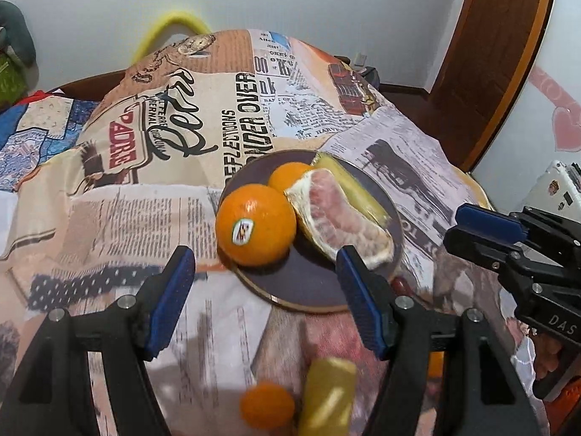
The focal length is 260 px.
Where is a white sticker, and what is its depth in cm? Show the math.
Pixel: (241, 234)
Endpoints: (237, 245), (246, 218)
Size in pixels = √((246 - 237)² + (245 - 218)²) = 28 px
Actual size ≈ 2.1 cm
Distance = focal length × actual size / size in pixels = 260 × 2.1 / 28 = 19.5 cm
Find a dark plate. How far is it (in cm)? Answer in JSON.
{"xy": [302, 281], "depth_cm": 21.4}
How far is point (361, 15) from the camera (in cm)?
137.7
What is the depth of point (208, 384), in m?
0.144
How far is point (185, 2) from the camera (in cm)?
107.3
